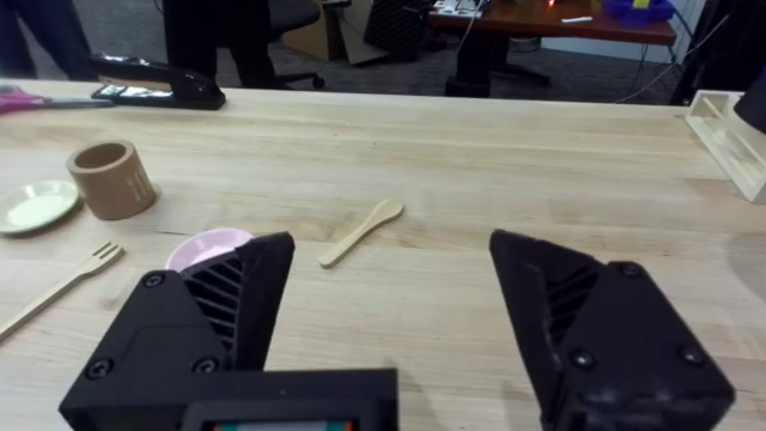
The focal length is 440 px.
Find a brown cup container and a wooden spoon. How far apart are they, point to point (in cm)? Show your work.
Brown cup container: pixel (110, 180), depth ≈ 40.4 cm
Wooden spoon: pixel (363, 231), depth ≈ 41.0 cm
Difference in the image plane ≈ 23.8 cm
Depth difference = 41.0 - 40.4 = 0.6 cm
Total distance = sqrt(difference in the image plane^2 + depth difference^2) = sqrt(23.8^2 + 0.6^2) = 23.8 cm
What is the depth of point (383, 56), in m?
3.025
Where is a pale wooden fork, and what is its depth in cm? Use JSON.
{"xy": [60, 289], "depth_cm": 35.9}
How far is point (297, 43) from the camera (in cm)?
305.0
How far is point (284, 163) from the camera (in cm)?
50.7
